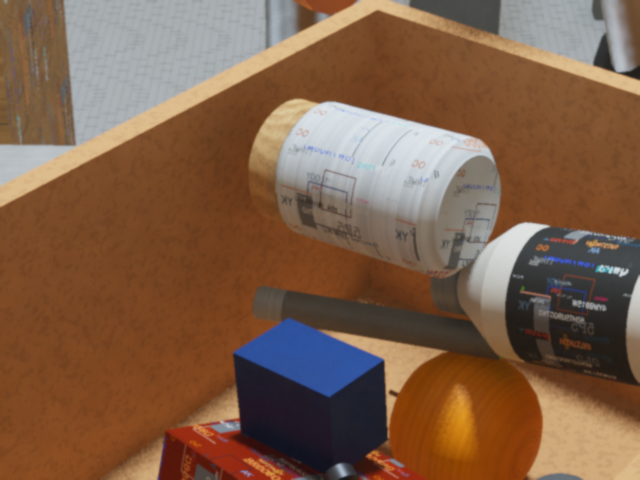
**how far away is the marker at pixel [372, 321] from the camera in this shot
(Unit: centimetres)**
Approx. 73.1 centimetres.

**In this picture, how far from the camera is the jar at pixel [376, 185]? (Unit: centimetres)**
Approx. 67.6 centimetres.

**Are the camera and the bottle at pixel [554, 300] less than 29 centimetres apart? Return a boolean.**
False

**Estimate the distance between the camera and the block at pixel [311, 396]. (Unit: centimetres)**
Approx. 62.1 centimetres.

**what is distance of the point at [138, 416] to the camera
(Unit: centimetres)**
Approx. 77.3 centimetres.

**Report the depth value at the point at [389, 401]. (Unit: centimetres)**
Approx. 81.6 centimetres.

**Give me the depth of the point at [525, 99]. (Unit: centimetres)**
Approx. 78.0 centimetres.

